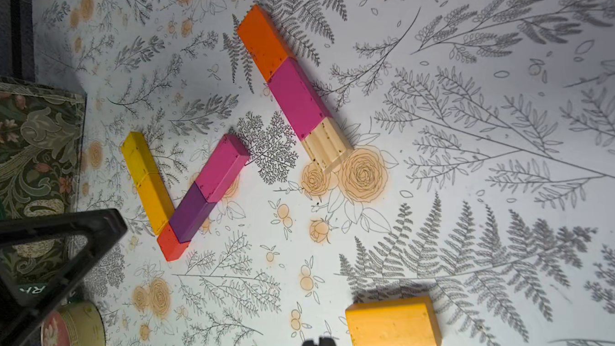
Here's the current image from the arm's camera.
farther object (the orange block located at (269, 50) | the red block located at (171, 246)): red block
the glossy magenta block located at (302, 106) real width (meters): 0.03
the glossy magenta block located at (302, 106) distance from lens (meters): 0.24
